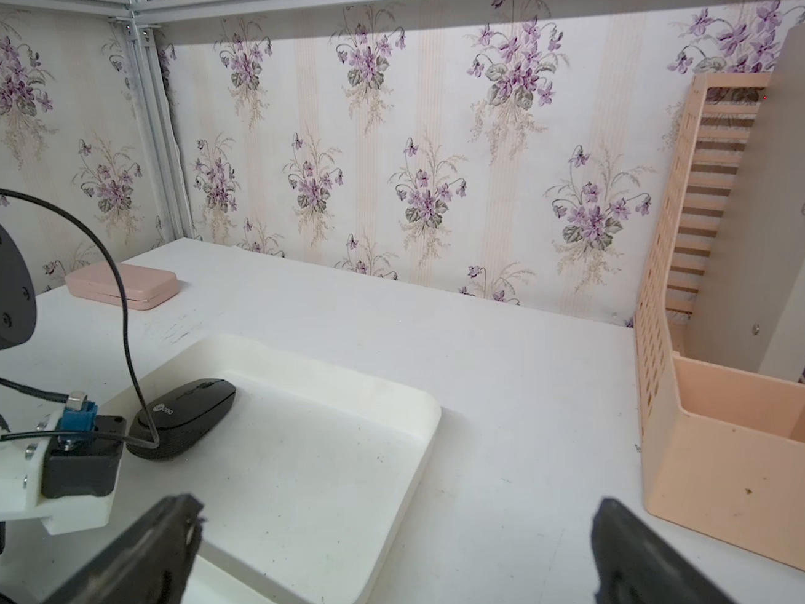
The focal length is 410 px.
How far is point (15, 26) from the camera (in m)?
0.589
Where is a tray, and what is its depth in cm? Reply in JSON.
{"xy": [304, 472], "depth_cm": 34.0}
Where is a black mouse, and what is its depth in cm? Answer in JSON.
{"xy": [189, 410], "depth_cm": 36.7}
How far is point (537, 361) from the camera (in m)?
0.470
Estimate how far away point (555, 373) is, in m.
0.451
